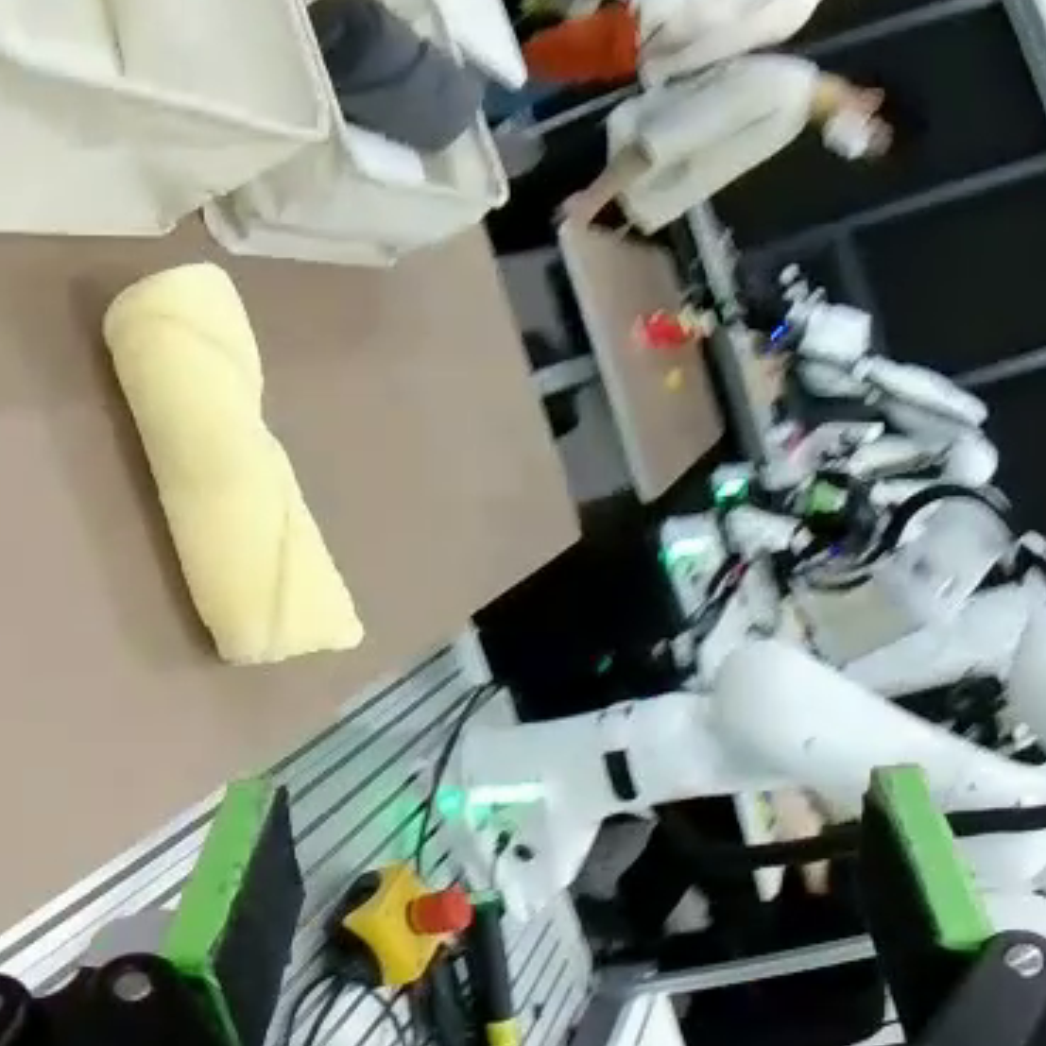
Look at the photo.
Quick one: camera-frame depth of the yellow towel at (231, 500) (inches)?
Approx. 20.0 inches.

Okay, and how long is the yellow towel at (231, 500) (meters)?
Approx. 0.210 meters.

